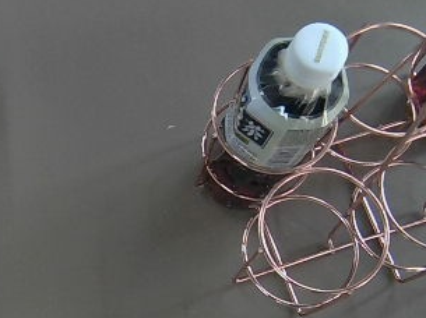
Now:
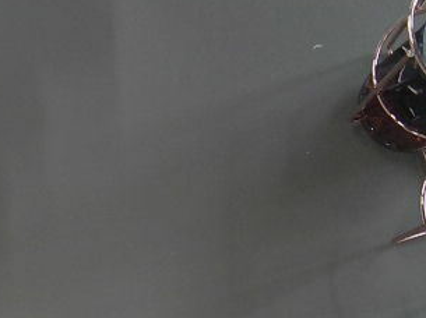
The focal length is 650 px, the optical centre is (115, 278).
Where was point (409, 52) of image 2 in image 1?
[214, 134]
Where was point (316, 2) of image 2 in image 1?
[169, 91]
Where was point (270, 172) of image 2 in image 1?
[135, 228]
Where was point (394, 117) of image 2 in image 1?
[219, 183]
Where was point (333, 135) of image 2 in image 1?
[185, 197]
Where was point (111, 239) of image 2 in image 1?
[4, 286]
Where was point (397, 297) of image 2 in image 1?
out of view
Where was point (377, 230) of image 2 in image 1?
[222, 273]
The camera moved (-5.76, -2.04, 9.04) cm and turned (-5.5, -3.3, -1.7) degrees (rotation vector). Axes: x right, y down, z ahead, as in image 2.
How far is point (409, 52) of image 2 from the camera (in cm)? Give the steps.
In image 1: (214, 134)
Lens distortion: small
Without the rotation = (214, 134) rotated by (5.5, 3.3, 1.7) degrees = (261, 69)
Disparity in x = 261 - 409 = -148 px
Pixels from centre = 261 - 115 = 146 px
Depth = (focal length * move right - pixels from centre * move ahead) / disparity = (650 * (-5.76) - 146 * 9.04) / (-148) = (-3744 - 1319.84) / (-148) = -5063.84 / (-148) = 34.2 cm
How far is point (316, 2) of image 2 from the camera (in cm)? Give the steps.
In image 1: (169, 91)
Lens distortion: small
Without the rotation = (169, 91) rotated by (5.5, 3.3, 1.7) degrees = (216, 22)
Disparity in x = 216 - 316 = -100 px
Pixels from centre = 216 - 115 = 101 px
Depth = (focal length * move right - pixels from centre * move ahead) / disparity = (650 * (-5.76) - 101 * 9.04) / (-100) = (-3744 - 913.04) / (-100) = -4657.04 / (-100) = 46.6 cm
